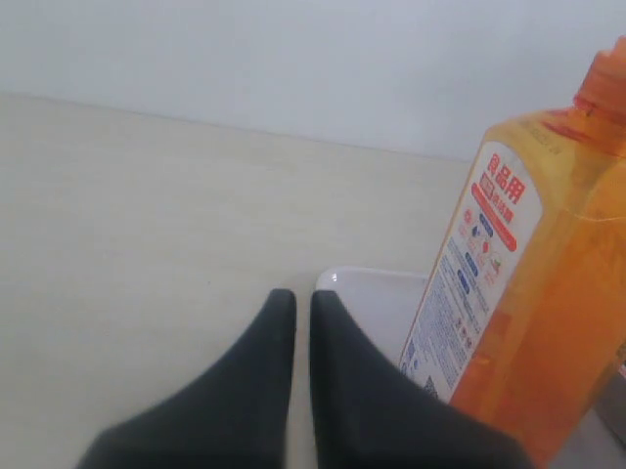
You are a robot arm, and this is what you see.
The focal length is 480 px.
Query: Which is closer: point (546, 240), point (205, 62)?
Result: Point (546, 240).
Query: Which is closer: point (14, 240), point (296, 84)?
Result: Point (14, 240).
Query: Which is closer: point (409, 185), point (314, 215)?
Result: Point (314, 215).
